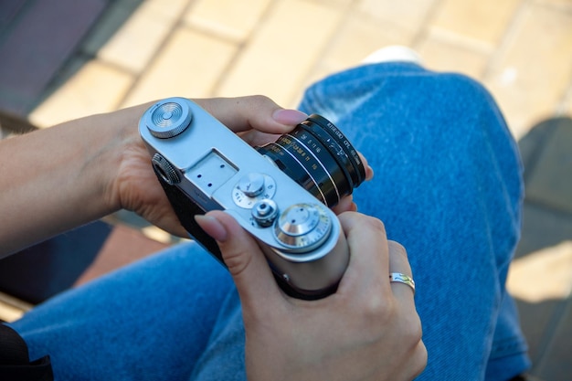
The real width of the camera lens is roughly 4.9 centimetres.
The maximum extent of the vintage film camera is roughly 12.3 centimetres.
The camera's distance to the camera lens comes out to 54.3 centimetres.
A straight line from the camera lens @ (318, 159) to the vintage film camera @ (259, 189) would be 5.2 centimetres long.
